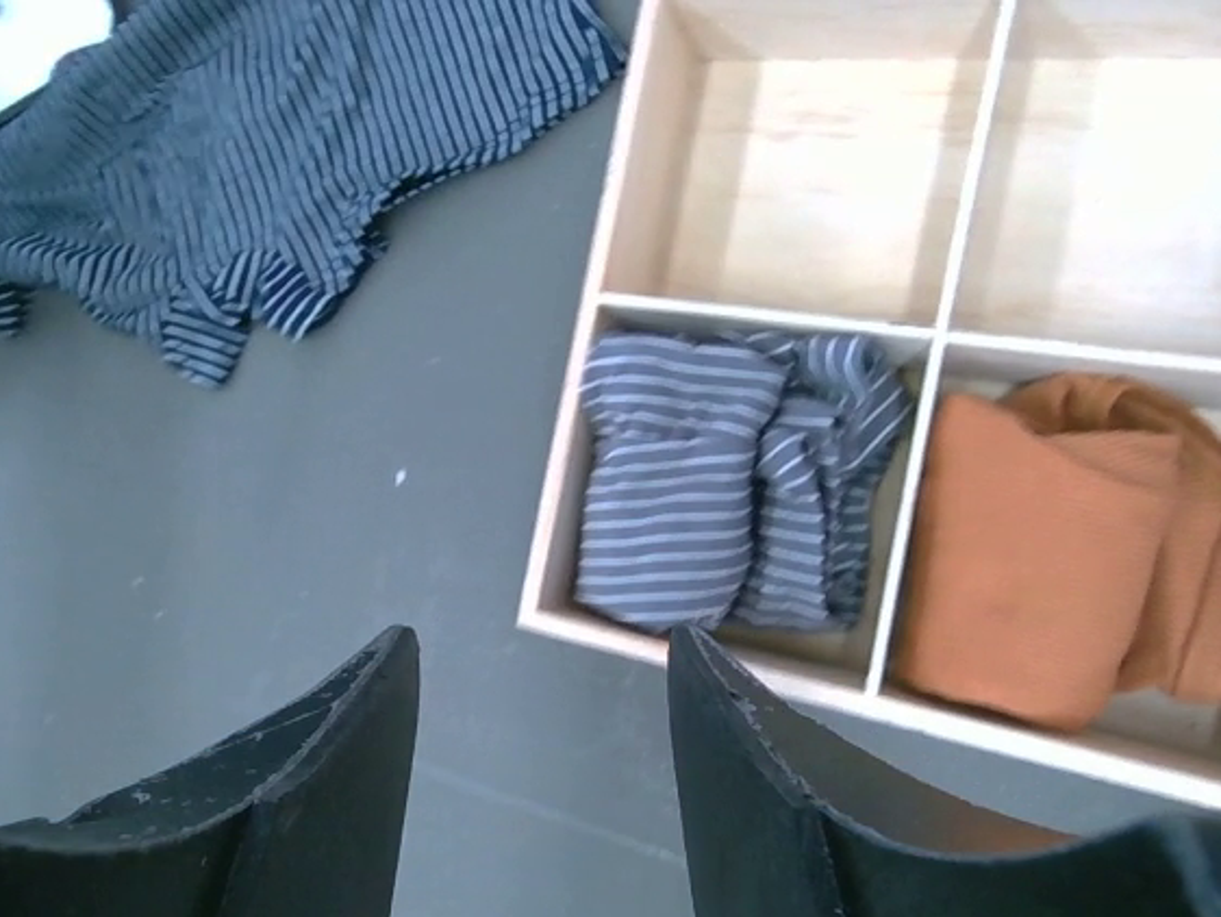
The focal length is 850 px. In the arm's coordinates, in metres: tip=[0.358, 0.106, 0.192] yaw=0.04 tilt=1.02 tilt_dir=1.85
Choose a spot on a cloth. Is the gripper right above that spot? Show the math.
Cloth: pixel (678, 411)
Where the gripper would land: (721, 631)
Offset right in the image ≈ -0.001 m
Offset up in the image ≈ 0.069 m
Image right, in the arm's axes = (cos(yaw), sin(yaw)) = (cos(0.04), sin(0.04)) = (0.999, 0.040)
Image up, in the arm's axes = (-sin(yaw), cos(yaw)) = (-0.040, 0.999)
Move = offset right × image right + offset up × image up = -0.001 × (0.999, 0.040) + 0.069 × (-0.040, 0.999) = (-0.004, 0.069) m
Goal = tip + move = (0.358, 0.106) + (-0.004, 0.069) = (0.354, 0.175) m
Length of the move = √((-0.004)² + 0.069²) = 0.069 m
Lined up (within 0.02 m)? 0.069 ≥ 0.02, so no
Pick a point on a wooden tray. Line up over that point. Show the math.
Wooden tray: pixel (1006, 190)
Where the gripper would land: (721, 631)
Offset right in the image ≈ 0.102 m
Offset up in the image ≈ 0.147 m
Image right, in the arm's axes = (cos(yaw), sin(yaw)) = (cos(0.04), sin(0.04)) = (0.999, 0.040)
Image up, in the arm's axes = (-sin(yaw), cos(yaw)) = (-0.040, 0.999)
Move = offset right × image right + offset up × image up = 0.102 × (0.999, 0.040) + 0.147 × (-0.040, 0.999) = (0.096, 0.151) m
Goal = tip + move = (0.358, 0.106) + (0.096, 0.151) = (0.454, 0.257) m
Length of the move = √(0.096² + 0.151²) = 0.179 m
Lined up before moving (within 0.02 m)? 0.179 ≥ 0.02, so no
